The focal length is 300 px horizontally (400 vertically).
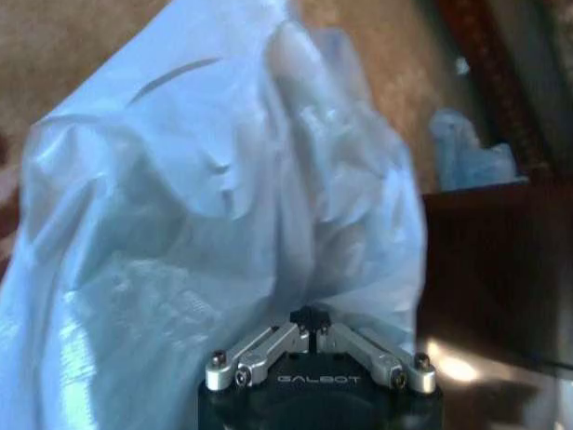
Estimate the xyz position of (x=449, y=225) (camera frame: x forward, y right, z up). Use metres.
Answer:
(0.511, 0.281, -0.014)

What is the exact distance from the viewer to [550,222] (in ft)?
1.341

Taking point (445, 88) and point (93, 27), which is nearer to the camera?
point (93, 27)

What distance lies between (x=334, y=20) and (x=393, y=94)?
195 mm

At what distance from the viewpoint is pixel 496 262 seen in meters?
0.441

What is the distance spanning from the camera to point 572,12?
19.46 inches

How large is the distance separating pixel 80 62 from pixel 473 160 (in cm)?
81.5

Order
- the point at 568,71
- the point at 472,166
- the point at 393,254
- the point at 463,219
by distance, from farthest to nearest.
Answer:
1. the point at 472,166
2. the point at 568,71
3. the point at 463,219
4. the point at 393,254

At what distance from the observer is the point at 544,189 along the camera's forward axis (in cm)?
42.9

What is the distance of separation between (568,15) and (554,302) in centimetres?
38.1

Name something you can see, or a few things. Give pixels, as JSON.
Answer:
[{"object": "bag", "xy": [226, 225]}]

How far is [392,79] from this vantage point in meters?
0.666

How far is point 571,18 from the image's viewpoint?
50.1cm

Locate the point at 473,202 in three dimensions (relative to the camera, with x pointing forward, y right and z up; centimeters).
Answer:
(49.6, 31.4, 1.6)

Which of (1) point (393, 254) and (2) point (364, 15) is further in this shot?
(2) point (364, 15)

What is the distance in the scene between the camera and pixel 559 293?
38.0cm

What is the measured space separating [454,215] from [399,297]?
0.384 meters

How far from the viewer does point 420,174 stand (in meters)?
0.728
